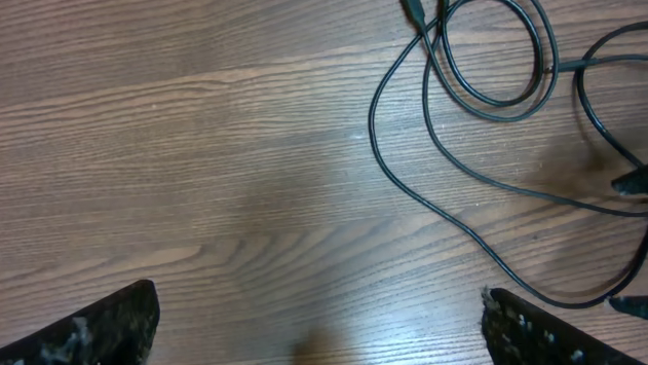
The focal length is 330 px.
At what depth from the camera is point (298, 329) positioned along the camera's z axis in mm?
328

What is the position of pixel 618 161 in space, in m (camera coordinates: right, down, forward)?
(0.274, -0.019, 0.306)

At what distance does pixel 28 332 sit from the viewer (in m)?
0.340

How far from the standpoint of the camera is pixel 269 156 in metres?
0.318

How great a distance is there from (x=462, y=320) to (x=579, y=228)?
0.140 m

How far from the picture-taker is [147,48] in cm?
31.6

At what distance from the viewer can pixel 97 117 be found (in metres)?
0.322

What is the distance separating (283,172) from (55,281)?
0.258 m

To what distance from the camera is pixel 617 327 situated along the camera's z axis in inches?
12.44

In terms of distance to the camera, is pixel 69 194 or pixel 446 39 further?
pixel 69 194

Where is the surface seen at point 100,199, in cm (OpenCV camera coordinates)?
(-22.1, 1.7, 32.7)

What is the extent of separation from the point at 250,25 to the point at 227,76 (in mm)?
52

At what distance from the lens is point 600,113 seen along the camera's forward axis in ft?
0.997

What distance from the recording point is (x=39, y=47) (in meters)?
0.320

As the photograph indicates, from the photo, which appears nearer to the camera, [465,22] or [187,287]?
[465,22]

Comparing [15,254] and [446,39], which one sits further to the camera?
[15,254]

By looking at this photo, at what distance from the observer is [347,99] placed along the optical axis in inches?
12.27

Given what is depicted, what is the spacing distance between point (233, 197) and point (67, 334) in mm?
262

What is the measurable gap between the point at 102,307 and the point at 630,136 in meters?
0.410

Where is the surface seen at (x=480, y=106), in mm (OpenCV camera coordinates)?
(145, -71, 308)

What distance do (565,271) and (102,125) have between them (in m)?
0.467
